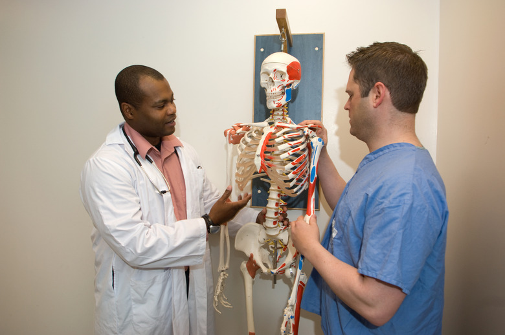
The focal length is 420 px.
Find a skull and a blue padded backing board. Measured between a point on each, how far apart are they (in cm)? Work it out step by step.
Skull: pixel (280, 78), depth ≈ 147.2 cm
Blue padded backing board: pixel (299, 99), depth ≈ 174.9 cm
Offset in the image plane ≈ 10.4 cm
Depth offset = 174.9 − 147.2 = 27.7 cm
Distance = √(offset in the image plane² + depth offset²) = √(10.4² + 27.7²) = 29.6 cm
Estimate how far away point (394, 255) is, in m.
1.016
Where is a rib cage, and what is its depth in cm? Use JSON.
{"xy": [274, 156], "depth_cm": 138.7}
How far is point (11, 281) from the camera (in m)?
2.099
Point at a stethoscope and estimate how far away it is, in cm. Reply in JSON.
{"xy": [142, 167], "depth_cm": 143.9}
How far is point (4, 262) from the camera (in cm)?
209.9
